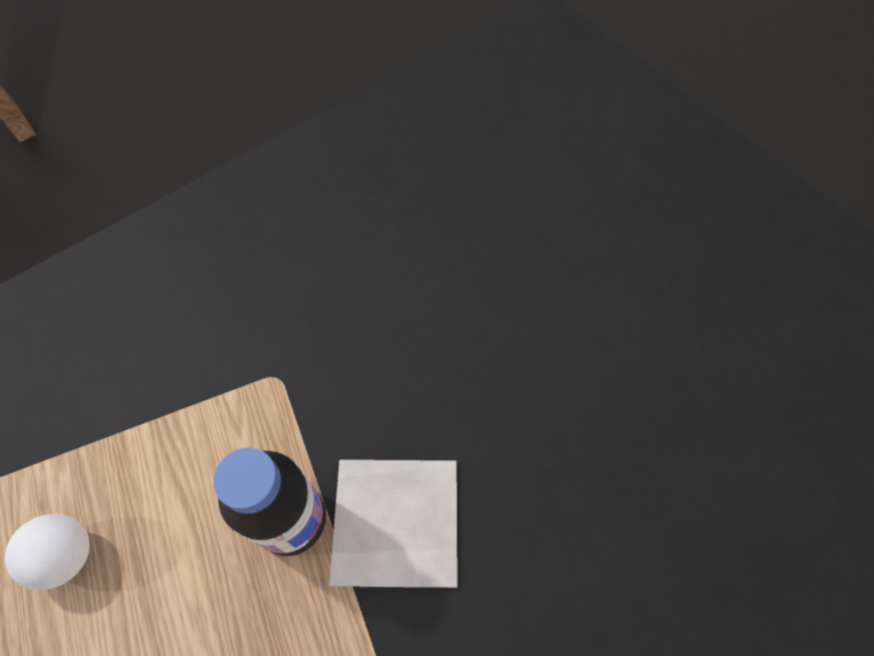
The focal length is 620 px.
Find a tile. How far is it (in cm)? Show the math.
Pixel: (395, 524)
Edge pixels: (393, 586), (394, 460)
Size in pixels = sqrt((394 - 393)**2 + (586 - 460)**2) = 126 px
Physical size ~ 7.8 cm
Distance from the camera = focal length * physical size / size in pixels = 620 * 7.8 / 126 = 38.4 cm
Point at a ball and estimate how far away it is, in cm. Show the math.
Pixel: (47, 552)
Edge pixels: (21, 526), (72, 577)
Size in pixels = sqrt((72 - 21)**2 + (577 - 526)**2) = 72 px
Physical size ~ 4.1 cm
Distance from the camera = focal length * physical size / size in pixels = 620 * 4.1 / 72 = 35.3 cm
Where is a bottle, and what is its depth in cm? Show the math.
Pixel: (269, 500)
Edge pixels: (247, 537), (292, 461)
Size in pixels = sqrt((292 - 247)**2 + (537 - 461)**2) = 88 px
Physical size ~ 4.4 cm
Distance from the camera = focal length * physical size / size in pixels = 620 * 4.4 / 88 = 31.0 cm
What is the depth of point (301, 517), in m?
0.341
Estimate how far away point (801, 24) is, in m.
1.805
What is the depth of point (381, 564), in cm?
38.7
